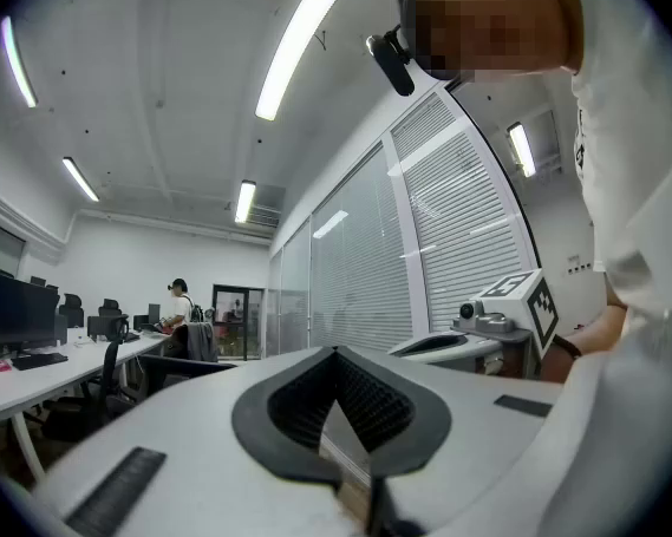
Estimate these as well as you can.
**is point (400, 303) closer than 46 inches to the camera
(Y/N)**
Y.

**How much further from the lens than point (372, 283) is point (233, 170)? Answer in a sentence.**
Subtracting the depth of point (372, 283) from that of point (233, 170) gives 65.5 inches.

**depth from camera for point (360, 138)
Answer in a sentence.**
In camera coordinates, point (360, 138) has a depth of 54.2 inches.

**Tell me the distance between the camera and point (189, 334). Answer in a sentence.**
The distance between the camera and point (189, 334) comes out to 36.3 inches.

**Camera-to-point (449, 139) range? Answer in a sentence.**
From the viewpoint of this photo, point (449, 139) is 27.5 inches away.

**Tell me how far it is between point (233, 170) and point (360, 138). Answer in a sentence.**
Measured point to point, point (233, 170) and point (360, 138) are 105.5 inches apart.

